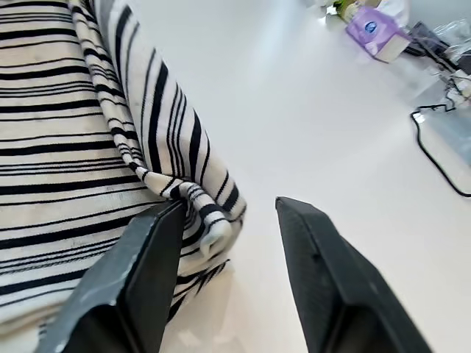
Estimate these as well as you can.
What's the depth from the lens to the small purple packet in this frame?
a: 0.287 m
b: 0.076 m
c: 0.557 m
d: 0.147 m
c
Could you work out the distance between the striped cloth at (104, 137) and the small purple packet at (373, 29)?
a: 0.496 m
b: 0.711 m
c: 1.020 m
b
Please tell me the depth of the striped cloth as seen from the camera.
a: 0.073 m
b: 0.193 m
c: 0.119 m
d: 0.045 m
c
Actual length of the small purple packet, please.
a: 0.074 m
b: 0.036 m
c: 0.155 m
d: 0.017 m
c
